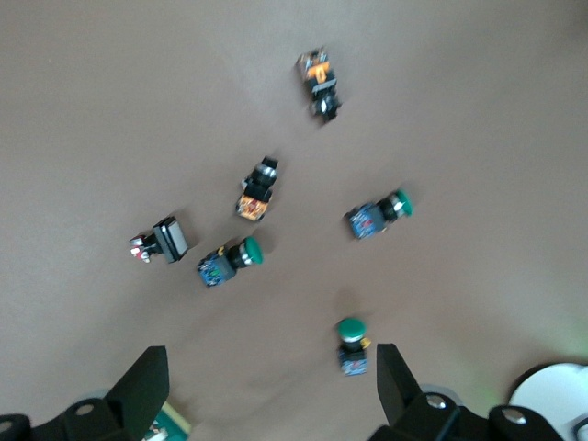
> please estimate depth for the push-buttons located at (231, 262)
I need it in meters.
0.446 m
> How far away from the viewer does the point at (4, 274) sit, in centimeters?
44.5 cm
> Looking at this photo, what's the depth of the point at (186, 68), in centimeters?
40.2 cm
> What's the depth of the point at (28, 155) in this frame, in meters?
0.410 m
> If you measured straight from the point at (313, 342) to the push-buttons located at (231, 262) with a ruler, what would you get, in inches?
7.0 in
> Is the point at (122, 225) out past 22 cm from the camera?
Yes
